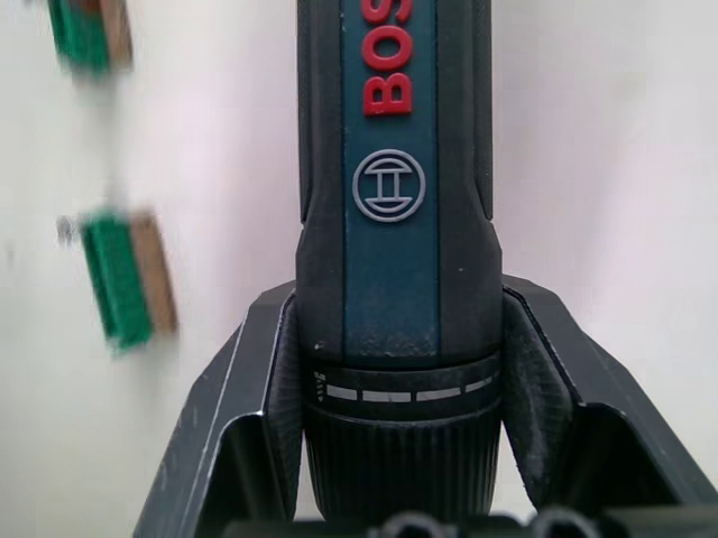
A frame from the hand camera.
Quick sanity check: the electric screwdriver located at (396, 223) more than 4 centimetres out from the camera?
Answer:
Yes
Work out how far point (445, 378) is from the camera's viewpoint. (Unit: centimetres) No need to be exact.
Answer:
7 centimetres
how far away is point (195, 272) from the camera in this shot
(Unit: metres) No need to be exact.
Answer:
0.15 metres
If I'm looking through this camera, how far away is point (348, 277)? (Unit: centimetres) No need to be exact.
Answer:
7 centimetres
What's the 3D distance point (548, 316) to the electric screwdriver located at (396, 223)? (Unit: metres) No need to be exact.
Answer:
0.03 metres
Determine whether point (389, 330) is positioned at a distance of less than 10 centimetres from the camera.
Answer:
Yes
